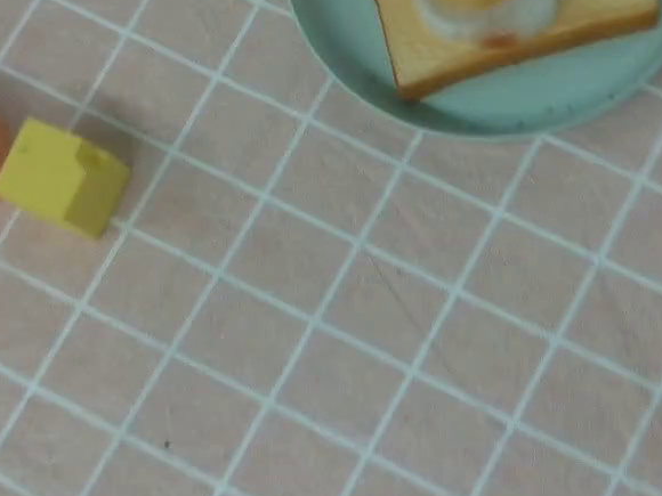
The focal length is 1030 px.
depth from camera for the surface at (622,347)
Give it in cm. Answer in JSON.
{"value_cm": 41.9}
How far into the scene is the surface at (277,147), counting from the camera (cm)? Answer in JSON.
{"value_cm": 47.7}
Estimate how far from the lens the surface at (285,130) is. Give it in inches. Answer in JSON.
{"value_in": 18.8}
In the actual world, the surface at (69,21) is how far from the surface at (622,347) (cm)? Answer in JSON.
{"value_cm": 29.8}
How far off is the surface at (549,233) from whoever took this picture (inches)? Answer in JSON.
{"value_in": 17.3}
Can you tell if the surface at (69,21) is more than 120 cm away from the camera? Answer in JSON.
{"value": false}
